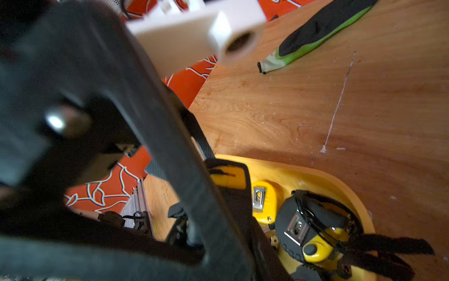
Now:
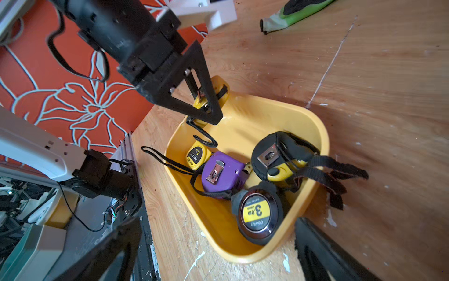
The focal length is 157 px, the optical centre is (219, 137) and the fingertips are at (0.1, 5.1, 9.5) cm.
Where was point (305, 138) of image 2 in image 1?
[327, 195]
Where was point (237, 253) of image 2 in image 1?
out of view
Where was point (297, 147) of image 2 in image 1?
[325, 212]
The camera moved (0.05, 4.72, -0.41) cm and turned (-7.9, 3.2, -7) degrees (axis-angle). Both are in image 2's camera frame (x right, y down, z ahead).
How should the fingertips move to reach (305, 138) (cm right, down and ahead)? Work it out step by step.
In image 1: (327, 195)
Lens distortion: small, but non-square pixels can throw off triangulation
Depth ~ 18.9 cm
Right of the camera = (x - centre x) * depth / focal length = (305 - 219) * 18.9 / 157 = 10.4 cm
Down from the camera = (y - centre y) * depth / focal length = (138 - 137) * 18.9 / 157 = 0.1 cm
From the fingertips = (right, down, depth) - fingertips = (10.4, 0.1, 18.9) - (0.1, 5.1, 9.5) = (10.3, -5.0, 9.4) cm
Between the fingers? no
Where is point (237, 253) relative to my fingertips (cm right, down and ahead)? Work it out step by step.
In image 1: out of view, so can't triangulate
Depth ~ 14.2 cm
Right of the camera ~ 1.6 cm
Down from the camera ~ 9.8 cm
From the fingertips = (right, down, depth) - fingertips = (1.6, 9.8, 14.2) - (0.1, 5.1, 9.5) = (1.5, 4.7, 4.7) cm
Between the fingers? no
